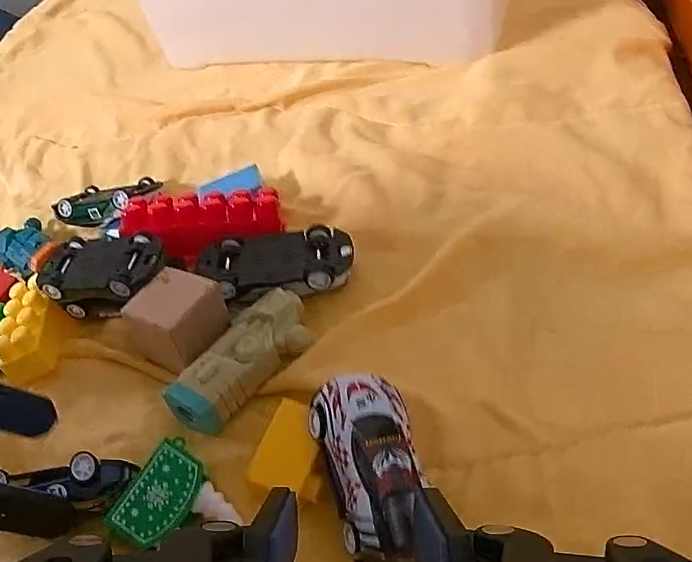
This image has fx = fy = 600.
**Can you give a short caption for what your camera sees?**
Toy cars and blocks scattered on fabric

**I want the one farther from the camera, the yellow cloth located at (443, 157) or the yellow block located at (285, 445). Reply in plain English.**
The yellow cloth, it's more distant.

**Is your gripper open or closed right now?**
Open

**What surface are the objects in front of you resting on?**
A wrinkled yellow-orange cloth

**Is the spot at (96, 94) less than 190 millimeters away from where the picture was taken?**
No.

